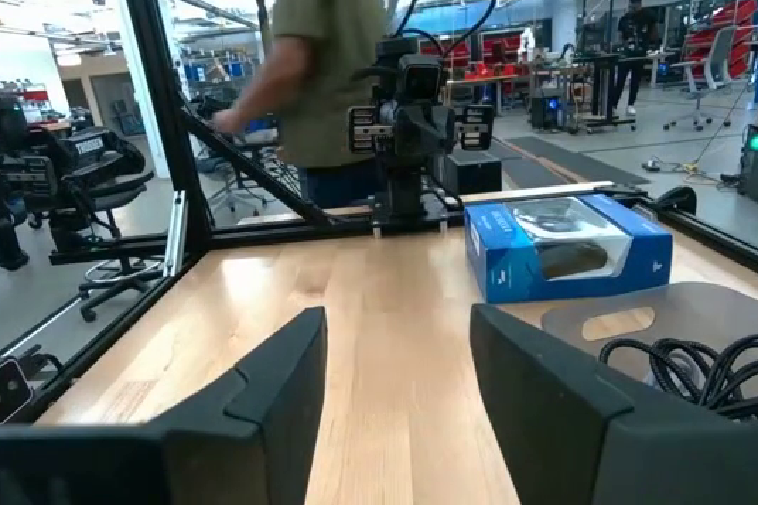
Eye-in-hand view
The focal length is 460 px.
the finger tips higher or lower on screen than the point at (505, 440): higher
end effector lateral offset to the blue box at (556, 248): right 19.1 cm
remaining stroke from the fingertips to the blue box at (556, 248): 35.4 cm
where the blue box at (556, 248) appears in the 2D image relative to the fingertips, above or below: above
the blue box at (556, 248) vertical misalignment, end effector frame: down 10.9 cm
